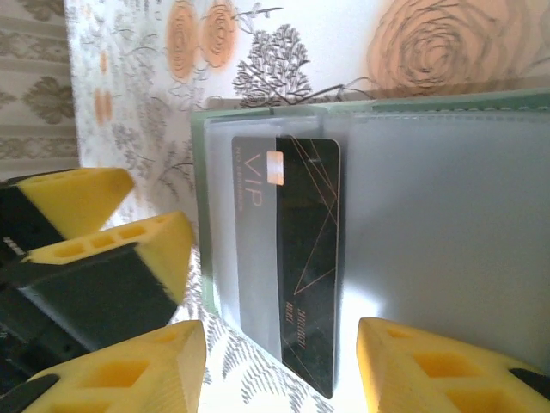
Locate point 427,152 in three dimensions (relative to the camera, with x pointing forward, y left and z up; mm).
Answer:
(78, -35, 13)

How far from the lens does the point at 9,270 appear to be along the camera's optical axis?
115 millimetres

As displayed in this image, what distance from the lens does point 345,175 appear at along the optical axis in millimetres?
98

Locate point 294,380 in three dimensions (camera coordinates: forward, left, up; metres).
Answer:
(0.140, -0.007, -0.073)

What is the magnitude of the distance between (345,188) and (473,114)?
3.8 cm

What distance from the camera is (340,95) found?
0.102 m

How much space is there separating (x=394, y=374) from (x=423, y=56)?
0.072 m

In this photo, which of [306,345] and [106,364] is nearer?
[106,364]

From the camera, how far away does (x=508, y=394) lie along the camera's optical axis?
2.23 inches

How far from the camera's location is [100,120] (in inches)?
13.84

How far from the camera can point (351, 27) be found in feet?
0.313

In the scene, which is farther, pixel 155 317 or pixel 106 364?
pixel 155 317

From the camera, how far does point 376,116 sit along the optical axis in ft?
0.290

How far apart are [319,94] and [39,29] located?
1.781ft

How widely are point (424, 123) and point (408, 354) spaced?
5.2 cm

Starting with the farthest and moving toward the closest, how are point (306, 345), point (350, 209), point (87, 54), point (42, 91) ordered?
point (42, 91) > point (87, 54) > point (306, 345) > point (350, 209)

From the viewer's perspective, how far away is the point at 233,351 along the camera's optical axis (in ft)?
0.591

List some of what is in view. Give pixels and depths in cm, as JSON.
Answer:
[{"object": "sage-green card holder", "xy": [447, 215], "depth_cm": 7.7}, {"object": "black credit card", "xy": [309, 258], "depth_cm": 11.3}]
